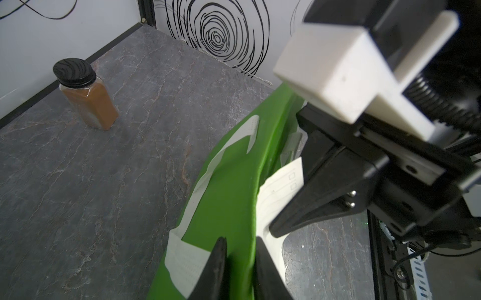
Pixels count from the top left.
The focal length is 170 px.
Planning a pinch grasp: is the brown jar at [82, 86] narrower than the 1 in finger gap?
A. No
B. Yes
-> A. No
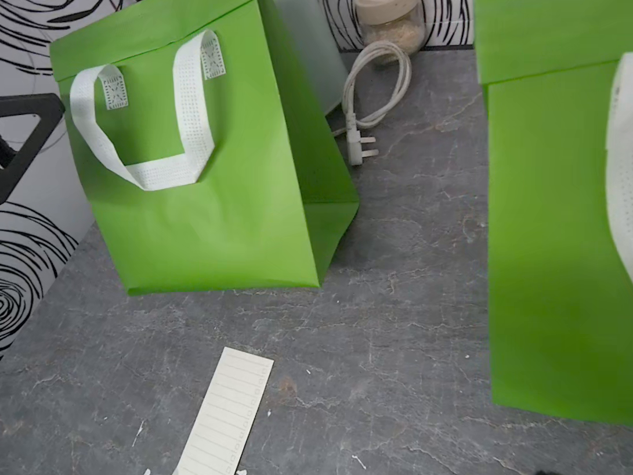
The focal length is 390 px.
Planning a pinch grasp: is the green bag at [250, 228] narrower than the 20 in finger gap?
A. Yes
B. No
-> A. Yes
